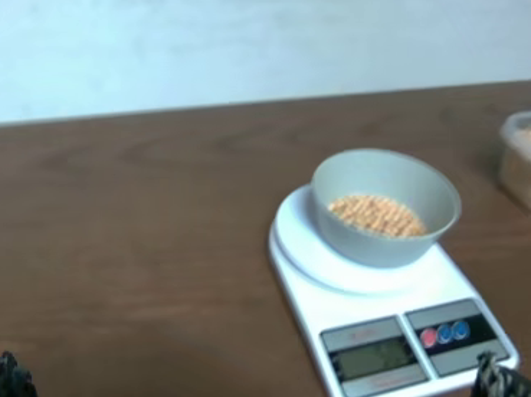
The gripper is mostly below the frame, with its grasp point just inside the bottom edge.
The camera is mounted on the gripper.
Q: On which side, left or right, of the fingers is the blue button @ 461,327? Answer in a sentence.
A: For alignment with the blue button @ 461,327, the direction of travel is right.
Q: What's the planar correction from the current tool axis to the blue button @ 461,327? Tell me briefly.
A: It's 161 mm to the right and 159 mm down.
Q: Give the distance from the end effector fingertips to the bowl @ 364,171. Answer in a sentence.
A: The distance separating the bowl @ 364,171 from the fingertips is 357 mm.
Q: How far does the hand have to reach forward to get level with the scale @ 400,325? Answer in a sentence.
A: For the fingertips to be even with the scale, the arm must advance 218 mm.
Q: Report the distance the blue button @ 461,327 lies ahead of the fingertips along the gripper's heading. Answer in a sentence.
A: Projected onto the approach axis, the distance from the fingertips to the blue button @ 461,327 comes to 220 mm.
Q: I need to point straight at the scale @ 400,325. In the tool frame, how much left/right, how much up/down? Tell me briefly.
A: Move 112 mm to the right and 155 mm down.
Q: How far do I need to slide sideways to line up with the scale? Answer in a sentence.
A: The left-right offset of the scale with respect to the end effector is 112 mm to the right.
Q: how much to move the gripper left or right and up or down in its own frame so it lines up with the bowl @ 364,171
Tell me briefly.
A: Move 100 mm to the right and 72 mm down.
